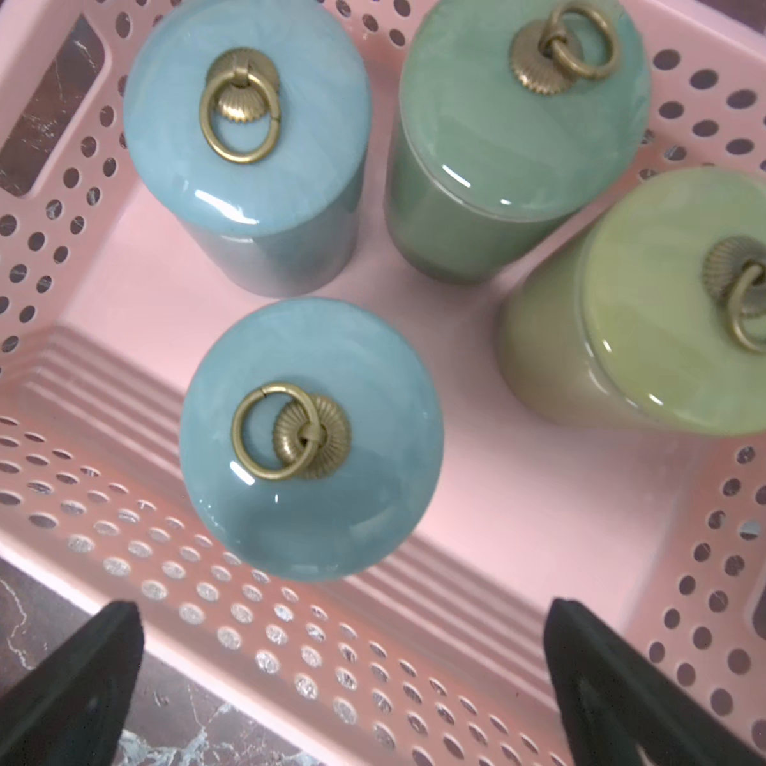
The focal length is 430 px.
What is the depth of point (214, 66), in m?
0.13
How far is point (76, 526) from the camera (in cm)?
15.5
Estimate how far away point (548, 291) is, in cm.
15.7
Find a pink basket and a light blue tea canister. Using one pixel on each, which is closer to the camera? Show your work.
Pink basket: pixel (388, 666), depth ≈ 18.1 cm
Light blue tea canister: pixel (247, 83), depth ≈ 12.5 cm
Comparison: 12.5 < 18.1
Closer: light blue tea canister
